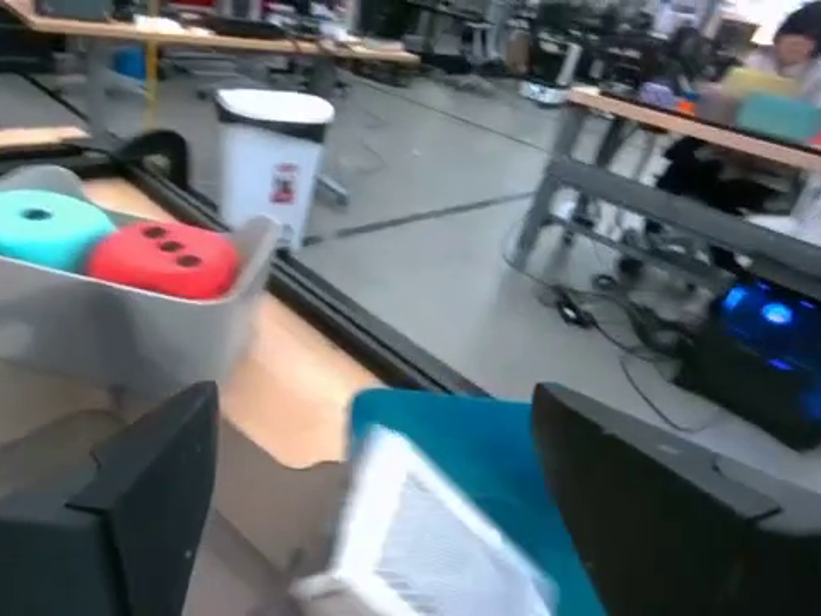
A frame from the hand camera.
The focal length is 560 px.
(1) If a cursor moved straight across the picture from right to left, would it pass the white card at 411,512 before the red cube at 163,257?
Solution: yes
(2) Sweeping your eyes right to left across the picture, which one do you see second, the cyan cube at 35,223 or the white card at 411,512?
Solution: the cyan cube
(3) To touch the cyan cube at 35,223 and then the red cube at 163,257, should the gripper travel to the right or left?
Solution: right
